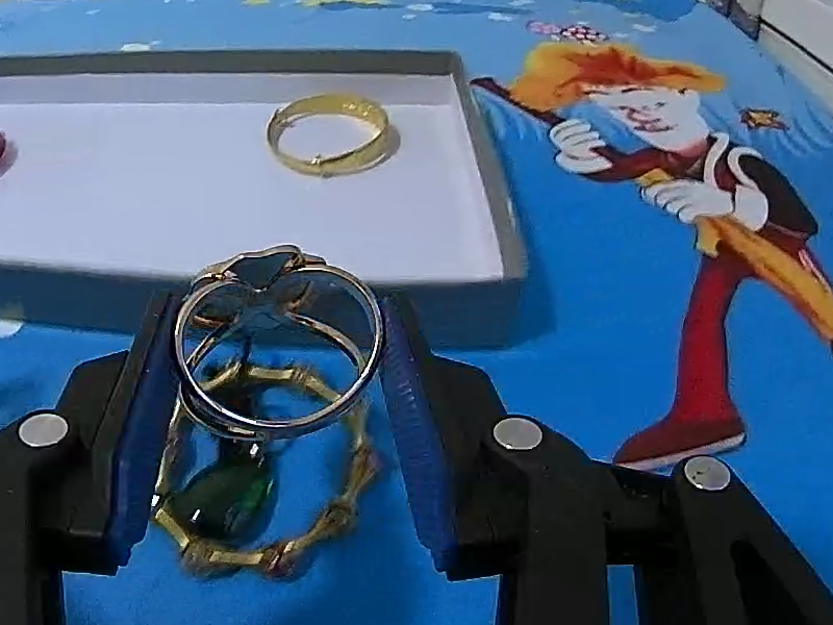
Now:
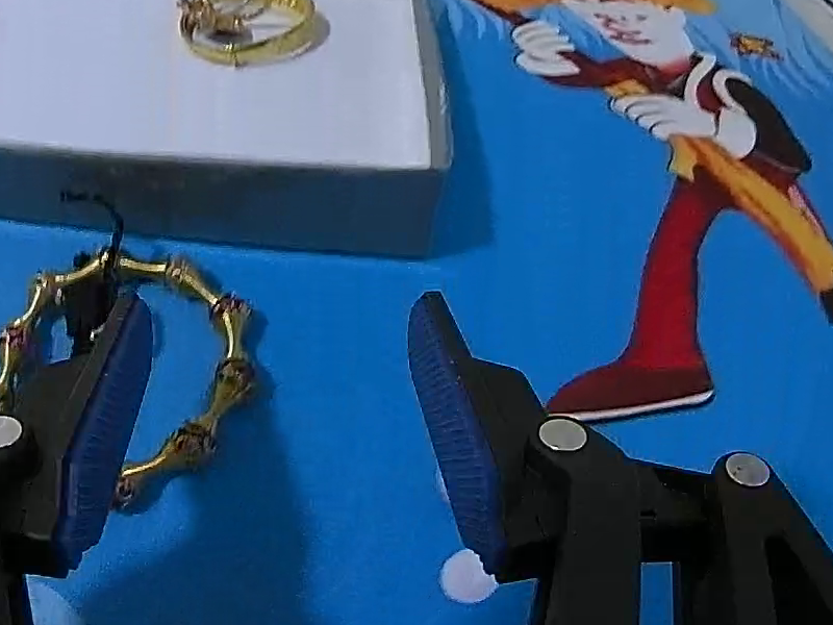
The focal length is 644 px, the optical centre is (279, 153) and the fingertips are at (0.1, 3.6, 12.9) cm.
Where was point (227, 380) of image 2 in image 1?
[360, 464]
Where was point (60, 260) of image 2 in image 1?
[192, 372]
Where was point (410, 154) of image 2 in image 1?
[485, 262]
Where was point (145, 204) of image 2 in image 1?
[259, 317]
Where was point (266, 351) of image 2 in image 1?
[385, 438]
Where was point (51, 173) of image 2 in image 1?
[171, 294]
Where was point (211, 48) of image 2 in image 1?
[298, 160]
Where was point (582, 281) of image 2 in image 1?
[630, 356]
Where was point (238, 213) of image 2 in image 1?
[344, 320]
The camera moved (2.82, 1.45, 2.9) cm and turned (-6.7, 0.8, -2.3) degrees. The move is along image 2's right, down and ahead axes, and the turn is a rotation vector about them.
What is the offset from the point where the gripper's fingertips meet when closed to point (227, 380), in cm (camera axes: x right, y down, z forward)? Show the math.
In image 1: (360, 464)
Lens distortion: too large to triangulate
Depth by eye ≈ 13.9 cm
Right of the camera ≈ -1.2 cm
Down from the camera ≈ 5.1 cm
Offset = (right, down, depth) - fingertips = (-1.2, 5.1, 13.9) - (0.1, 3.6, 12.9) = (-1.3, 1.5, 1.0) cm
Between the fingers? maybe
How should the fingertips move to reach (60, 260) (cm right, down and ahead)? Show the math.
In image 1: (192, 372)
Lens distortion: small
With the camera's turn undone = (192, 372) rotated by (6.7, -0.8, 2.3) degrees = (179, 288)
Disparity in x = 179 - 60 = 119 px
Pixels from centre = 179 - 279 = -100 px
Depth = (focal length · move right - pixels from centre · move ahead) / disparity = (644 · 2.82 - (-100) · 2.9) / 119 = (1816.08 - (-290)) / 119 = 2106.08 / 119 = 17.7 cm
Right of the camera ≈ -6.3 cm
Down from the camera ≈ 3.1 cm
Offset = (right, down, depth) - fingertips = (-6.3, 3.1, 17.7) - (0.1, 3.6, 12.9) = (-6.4, -0.5, 4.8) cm
Between the fingers? no
